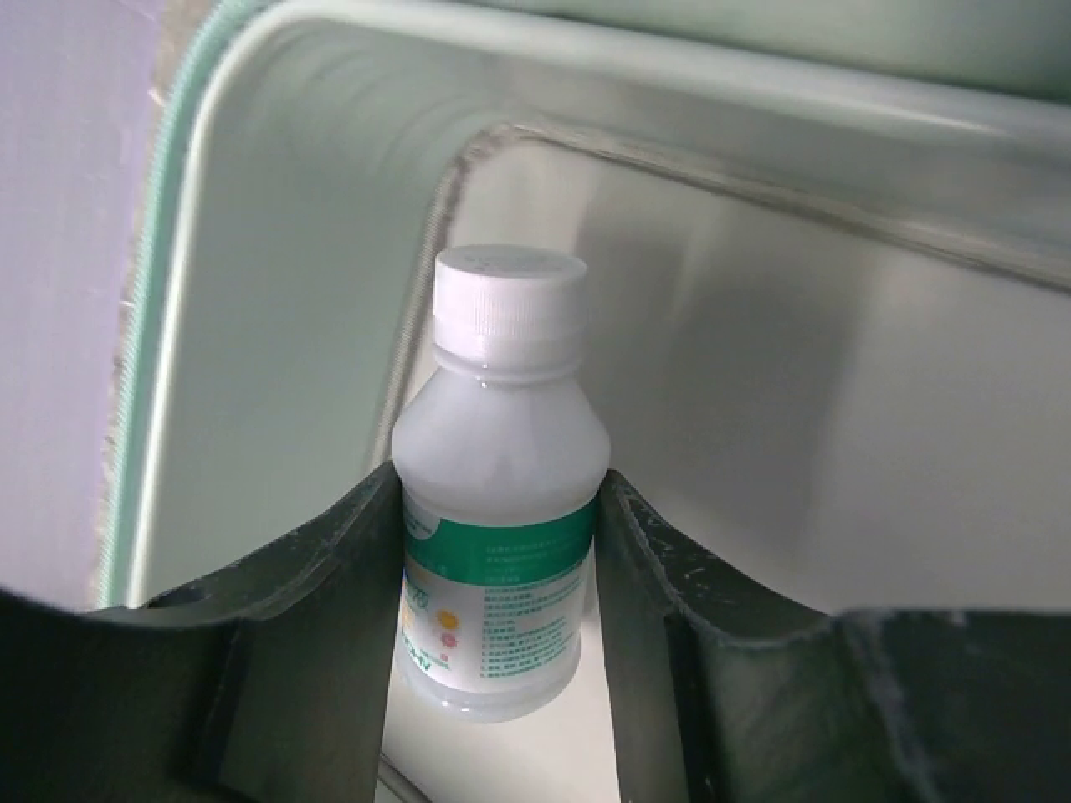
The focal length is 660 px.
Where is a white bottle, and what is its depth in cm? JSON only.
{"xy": [499, 447], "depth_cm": 11.9}
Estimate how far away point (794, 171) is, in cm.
13.2
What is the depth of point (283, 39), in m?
0.11
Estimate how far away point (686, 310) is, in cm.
15.7
